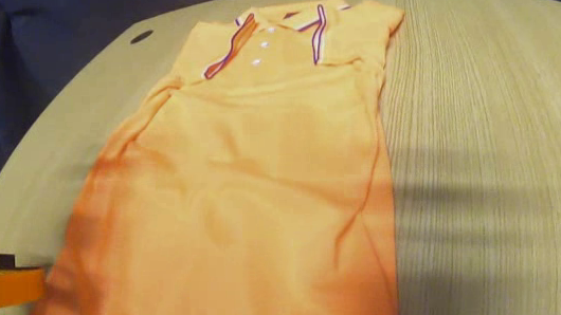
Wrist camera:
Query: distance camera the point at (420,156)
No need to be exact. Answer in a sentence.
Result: It's 10 inches away.
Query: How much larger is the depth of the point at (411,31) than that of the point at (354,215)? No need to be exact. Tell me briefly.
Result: 7 inches.
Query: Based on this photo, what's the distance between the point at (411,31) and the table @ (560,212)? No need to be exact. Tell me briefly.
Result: Just about 12 inches.
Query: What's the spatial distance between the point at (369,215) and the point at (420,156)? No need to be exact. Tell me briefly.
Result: approx 3 inches
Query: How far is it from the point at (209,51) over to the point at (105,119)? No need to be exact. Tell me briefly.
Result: Somewhere around 7 inches.
